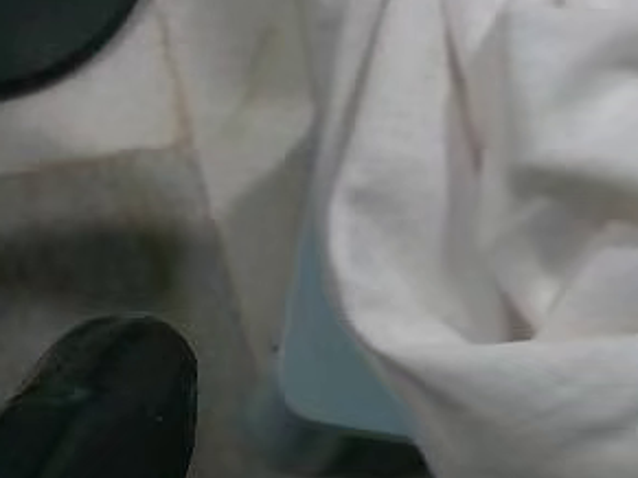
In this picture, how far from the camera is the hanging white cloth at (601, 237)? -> approx. 4.4 in
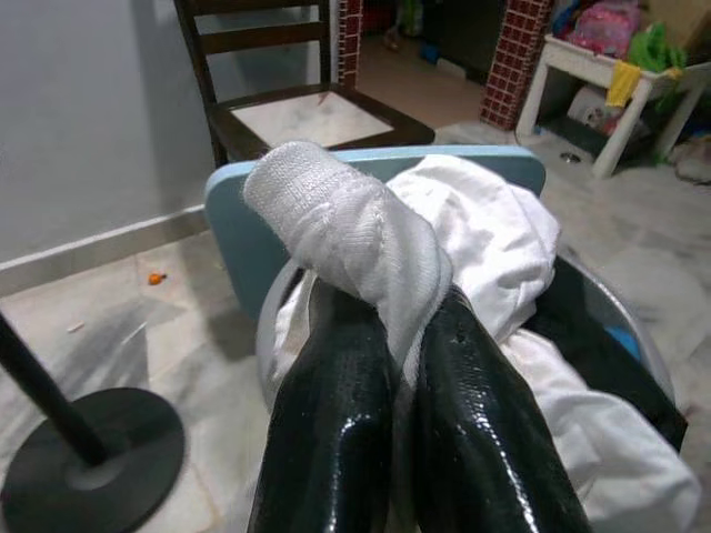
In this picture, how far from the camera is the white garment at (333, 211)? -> approx. 2.9 in
